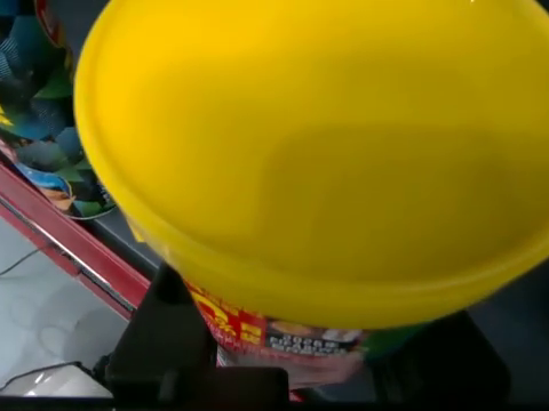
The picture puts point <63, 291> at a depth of 108.4 cm.
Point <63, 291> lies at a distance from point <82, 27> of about 93.2 cm.
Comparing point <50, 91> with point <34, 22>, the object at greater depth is point <50, 91>.
